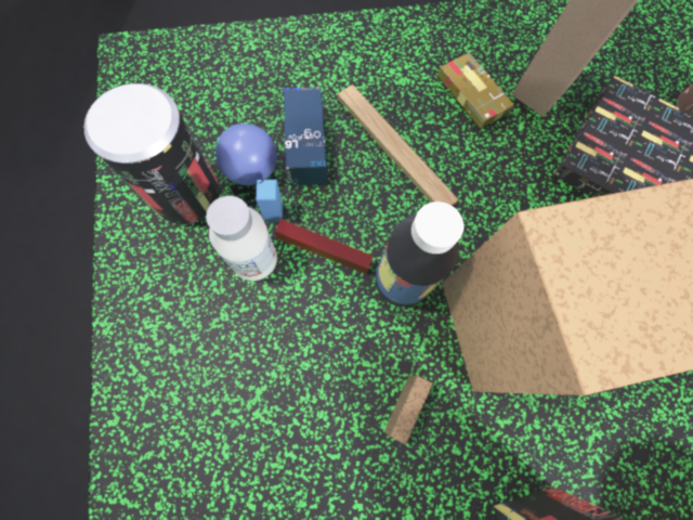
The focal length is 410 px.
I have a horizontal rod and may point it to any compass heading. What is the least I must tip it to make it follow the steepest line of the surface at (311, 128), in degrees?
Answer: 0
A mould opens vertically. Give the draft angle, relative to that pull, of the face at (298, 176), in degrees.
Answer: 0
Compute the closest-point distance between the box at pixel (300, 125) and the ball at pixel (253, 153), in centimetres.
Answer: 0.9
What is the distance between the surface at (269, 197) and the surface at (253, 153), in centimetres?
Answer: 4.7
